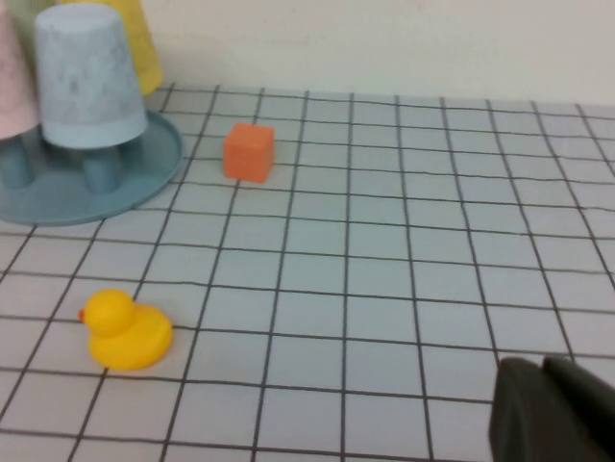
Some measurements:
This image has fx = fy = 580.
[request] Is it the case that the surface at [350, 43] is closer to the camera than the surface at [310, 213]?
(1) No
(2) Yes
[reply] 1
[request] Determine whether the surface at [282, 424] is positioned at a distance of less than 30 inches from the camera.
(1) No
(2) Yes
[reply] 2
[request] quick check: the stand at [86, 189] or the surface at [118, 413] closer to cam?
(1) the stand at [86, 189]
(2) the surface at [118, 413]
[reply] 2
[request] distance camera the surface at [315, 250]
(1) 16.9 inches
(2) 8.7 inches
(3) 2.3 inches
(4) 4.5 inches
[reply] 1
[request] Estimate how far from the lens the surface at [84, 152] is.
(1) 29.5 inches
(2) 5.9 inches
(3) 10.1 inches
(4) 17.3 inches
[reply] 4
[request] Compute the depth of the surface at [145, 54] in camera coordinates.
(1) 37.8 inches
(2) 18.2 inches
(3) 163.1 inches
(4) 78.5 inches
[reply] 2
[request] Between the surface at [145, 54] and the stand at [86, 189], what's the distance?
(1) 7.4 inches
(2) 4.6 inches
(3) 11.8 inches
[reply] 2
